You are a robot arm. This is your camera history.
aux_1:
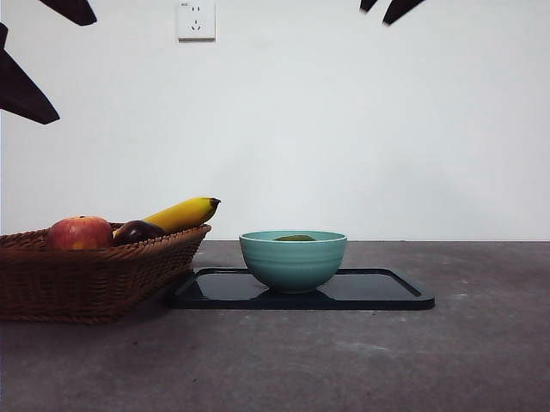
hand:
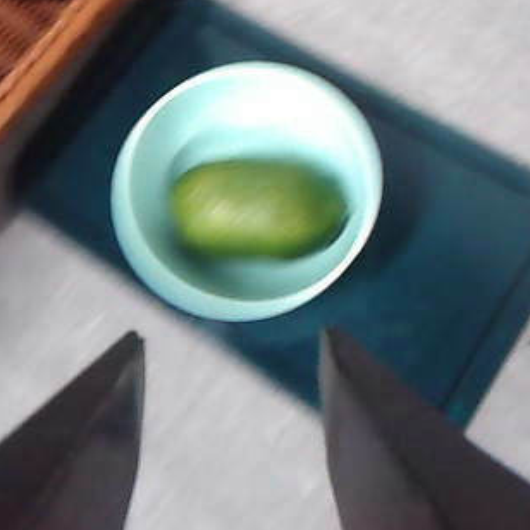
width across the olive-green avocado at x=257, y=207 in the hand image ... 2 inches
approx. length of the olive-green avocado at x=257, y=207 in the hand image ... 3 inches
